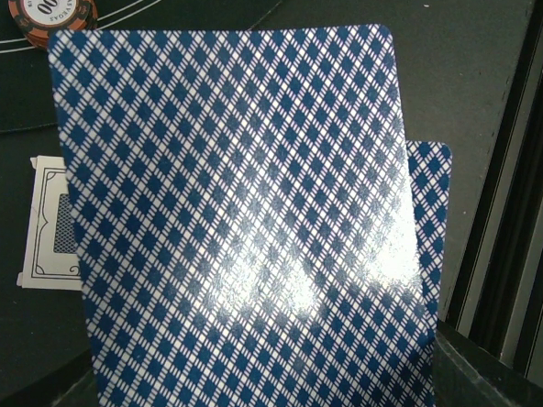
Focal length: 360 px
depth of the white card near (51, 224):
175mm.
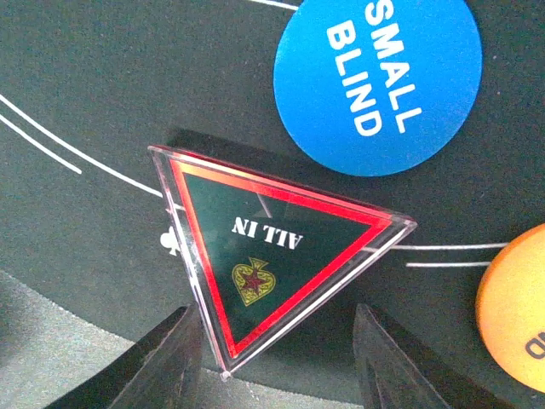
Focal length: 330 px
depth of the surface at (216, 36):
87mm.
